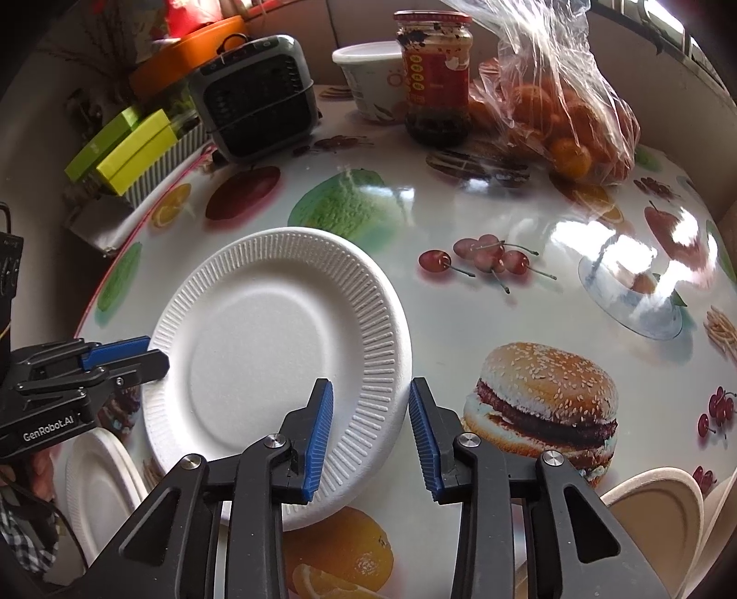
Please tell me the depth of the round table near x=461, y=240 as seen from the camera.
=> Approx. 0.170 metres
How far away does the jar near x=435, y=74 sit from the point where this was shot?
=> Approx. 0.163 metres
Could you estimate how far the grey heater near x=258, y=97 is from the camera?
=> Approx. 0.197 metres
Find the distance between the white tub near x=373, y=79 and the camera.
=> Approx. 0.212 metres
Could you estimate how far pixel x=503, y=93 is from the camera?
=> Approx. 0.187 metres
